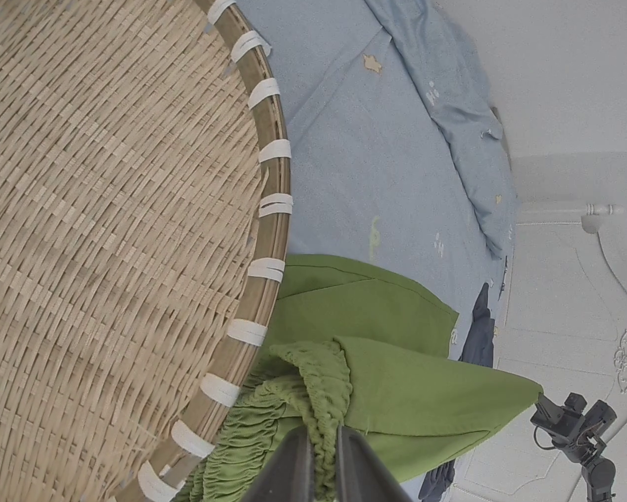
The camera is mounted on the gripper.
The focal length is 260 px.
> How far away from the viewer does the spot at [402, 143] sit? Measure in mm. Digits only.
349
> How far would I have to move to get from the spot at [495, 212] to the spot at [307, 160] in a straight line? Measure in mm. Digits only.
646
> Need depth of the spot at [307, 160] from the camera. Measure in mm. Digits only.
223
> How much distance separates the camera from the spot at [430, 115]? Measure in mm. Digits only.
434
> Along the viewing direction, how far away is the spot at [385, 238]? Measure in mm. Digits only.
303
> i need the depth for the spot at [495, 212]
Measure in mm. Digits only.
623
